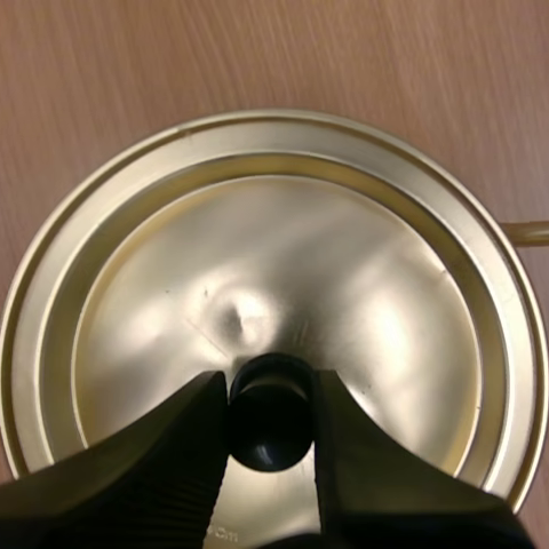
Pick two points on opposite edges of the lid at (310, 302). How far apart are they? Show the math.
Actual size ~ 16.8 cm
Edges: (14, 283), (539, 318)
Size in the image = sqrt((539 - 14)**2 + (318 - 283)**2) = 526 px
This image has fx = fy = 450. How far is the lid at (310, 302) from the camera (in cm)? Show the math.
Distance = focal length * actual size / size in the image = 450 * 16.8 / 526 = 14.4 cm
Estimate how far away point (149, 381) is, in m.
0.151
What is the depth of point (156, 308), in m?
0.150
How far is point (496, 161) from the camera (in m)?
0.205
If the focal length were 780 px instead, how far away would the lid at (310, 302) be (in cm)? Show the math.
Distance = focal length * actual size / size in the image = 780 * 16.8 / 526 = 24.9 cm
